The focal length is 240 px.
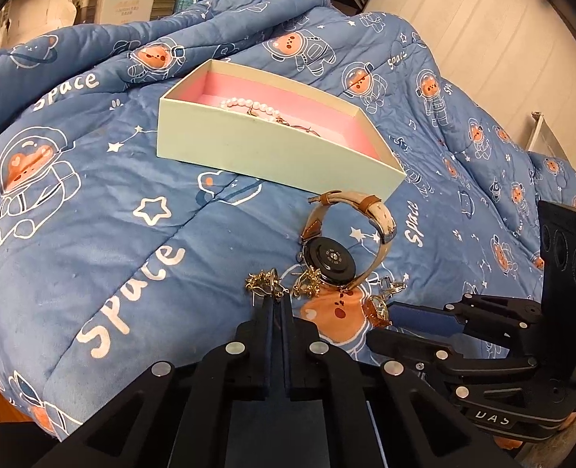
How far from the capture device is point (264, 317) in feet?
0.325

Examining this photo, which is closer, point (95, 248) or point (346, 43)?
point (95, 248)

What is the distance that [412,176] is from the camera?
0.311 metres

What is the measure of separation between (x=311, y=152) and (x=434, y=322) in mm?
146

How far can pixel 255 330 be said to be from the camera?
0.298 feet

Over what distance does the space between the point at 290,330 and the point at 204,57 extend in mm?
335

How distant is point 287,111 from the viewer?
27.5 cm

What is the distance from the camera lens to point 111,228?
4.12 inches

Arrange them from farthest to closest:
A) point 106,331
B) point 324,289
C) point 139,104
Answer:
point 139,104
point 324,289
point 106,331

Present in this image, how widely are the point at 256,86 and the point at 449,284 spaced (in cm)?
30.6

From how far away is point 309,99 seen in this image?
263 mm

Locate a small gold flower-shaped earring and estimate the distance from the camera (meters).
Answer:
(264, 283), 0.125 meters

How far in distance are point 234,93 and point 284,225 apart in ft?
0.651

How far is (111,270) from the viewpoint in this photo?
3.65 inches

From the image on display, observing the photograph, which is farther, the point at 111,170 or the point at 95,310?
the point at 111,170

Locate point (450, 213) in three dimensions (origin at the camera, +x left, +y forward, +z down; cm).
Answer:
(-24.2, 29.6, -3.1)

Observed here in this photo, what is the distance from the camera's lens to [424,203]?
272mm

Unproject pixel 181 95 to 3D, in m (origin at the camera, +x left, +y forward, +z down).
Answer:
(0.087, 0.160, -0.116)
